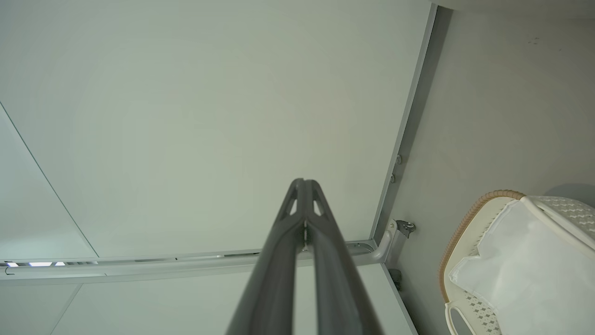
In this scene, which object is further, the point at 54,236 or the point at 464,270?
the point at 54,236

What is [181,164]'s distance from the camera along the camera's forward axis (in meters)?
0.733

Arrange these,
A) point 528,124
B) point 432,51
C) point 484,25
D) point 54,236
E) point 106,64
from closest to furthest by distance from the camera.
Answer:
point 528,124, point 484,25, point 106,64, point 432,51, point 54,236

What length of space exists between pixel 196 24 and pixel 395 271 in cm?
107.0

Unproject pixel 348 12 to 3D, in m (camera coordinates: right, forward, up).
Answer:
(0.130, 0.563, 0.387)

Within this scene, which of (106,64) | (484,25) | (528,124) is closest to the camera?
(528,124)

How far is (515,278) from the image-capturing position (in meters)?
0.402

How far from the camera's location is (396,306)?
75.6 centimetres

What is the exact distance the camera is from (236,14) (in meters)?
0.546

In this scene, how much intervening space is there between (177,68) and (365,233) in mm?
922

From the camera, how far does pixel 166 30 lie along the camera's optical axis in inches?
21.53

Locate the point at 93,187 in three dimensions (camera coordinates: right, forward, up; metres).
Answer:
(-0.687, 0.747, -0.070)

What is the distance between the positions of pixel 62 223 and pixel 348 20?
3.790 ft

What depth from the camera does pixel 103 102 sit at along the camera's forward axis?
0.611m

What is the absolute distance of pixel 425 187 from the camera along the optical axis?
73.9 cm

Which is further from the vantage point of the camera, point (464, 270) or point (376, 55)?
point (376, 55)

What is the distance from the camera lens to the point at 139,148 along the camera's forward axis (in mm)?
691

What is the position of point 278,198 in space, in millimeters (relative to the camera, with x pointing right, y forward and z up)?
(-70, 844, -119)

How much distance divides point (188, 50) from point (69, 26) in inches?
11.08

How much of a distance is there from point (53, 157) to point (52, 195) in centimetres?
15.1

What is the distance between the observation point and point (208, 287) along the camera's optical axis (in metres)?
0.828

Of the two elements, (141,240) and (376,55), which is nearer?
(376,55)

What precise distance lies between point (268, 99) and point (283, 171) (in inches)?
9.89
